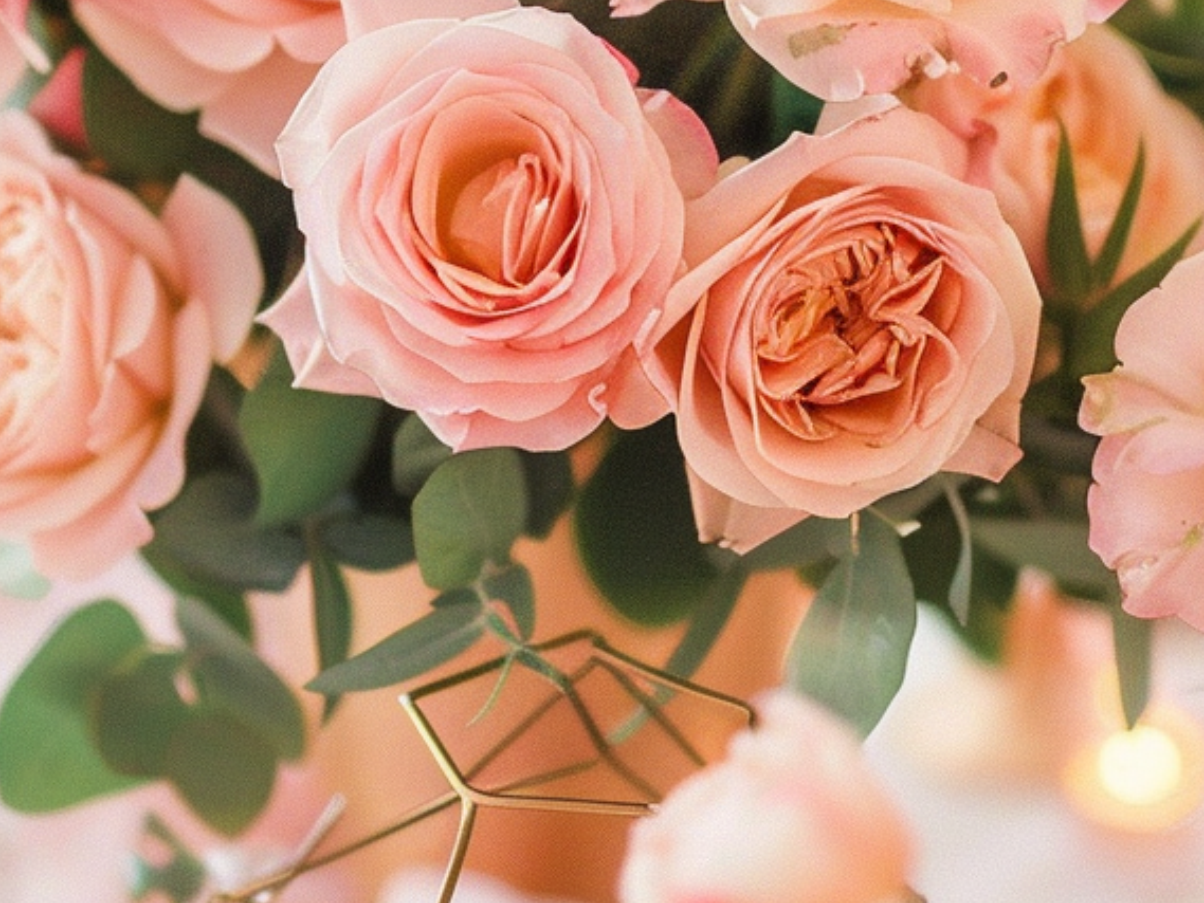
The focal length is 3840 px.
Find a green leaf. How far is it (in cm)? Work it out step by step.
Location: (858, 629)
Endpoints: (841, 713), (883, 517)
Span in the image = √((883 - 841)² + (713 - 517)²) = 200 px
Actual span ≈ 3.8 cm
Depth = focal length × actual span / span in the image = 3840 × 3.8 / 200 = 73.0 cm
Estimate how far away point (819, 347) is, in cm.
70.1
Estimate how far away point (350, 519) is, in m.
0.801
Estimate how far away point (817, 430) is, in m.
0.705
